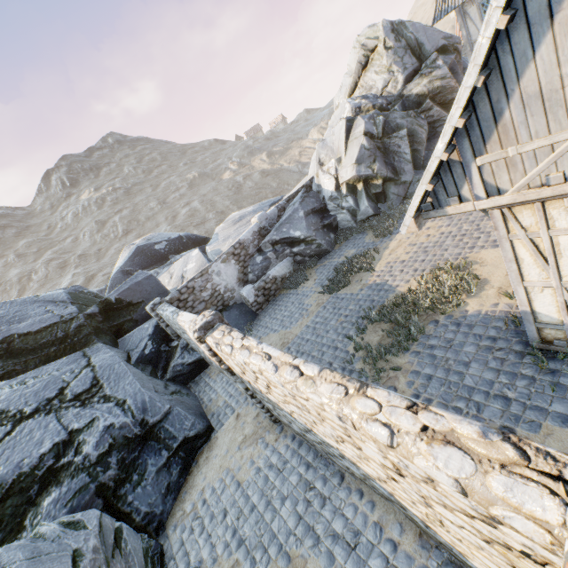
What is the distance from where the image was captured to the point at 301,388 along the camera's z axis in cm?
325

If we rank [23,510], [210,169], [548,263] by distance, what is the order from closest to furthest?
1. [548,263]
2. [23,510]
3. [210,169]

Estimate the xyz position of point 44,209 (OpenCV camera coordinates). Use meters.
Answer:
(-66.22, -20.76, 78.62)

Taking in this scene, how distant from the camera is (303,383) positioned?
3.26 meters

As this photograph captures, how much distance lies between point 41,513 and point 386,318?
8725mm

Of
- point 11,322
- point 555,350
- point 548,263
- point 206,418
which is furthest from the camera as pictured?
point 11,322

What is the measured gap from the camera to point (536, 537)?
1432mm

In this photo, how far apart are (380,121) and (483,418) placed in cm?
1330

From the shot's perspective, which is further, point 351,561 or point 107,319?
point 107,319

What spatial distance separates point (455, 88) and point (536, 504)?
16.8 metres

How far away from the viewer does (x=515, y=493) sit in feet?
4.99

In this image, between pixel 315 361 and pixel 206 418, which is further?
pixel 206 418

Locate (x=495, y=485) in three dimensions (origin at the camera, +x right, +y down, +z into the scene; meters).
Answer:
(1.19, 1.13, 1.59)

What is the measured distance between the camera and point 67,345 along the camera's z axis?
10359 mm

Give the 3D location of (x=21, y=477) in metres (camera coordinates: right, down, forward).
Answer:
(-5.62, 4.16, 6.09)

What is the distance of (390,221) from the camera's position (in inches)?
482

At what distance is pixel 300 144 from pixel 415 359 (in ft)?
218

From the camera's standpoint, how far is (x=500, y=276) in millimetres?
6781

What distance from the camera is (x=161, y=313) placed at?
1038cm

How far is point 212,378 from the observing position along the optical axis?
1057 centimetres

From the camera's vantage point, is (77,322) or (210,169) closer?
(77,322)

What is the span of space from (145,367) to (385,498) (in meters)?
9.11

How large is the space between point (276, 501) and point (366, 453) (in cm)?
364
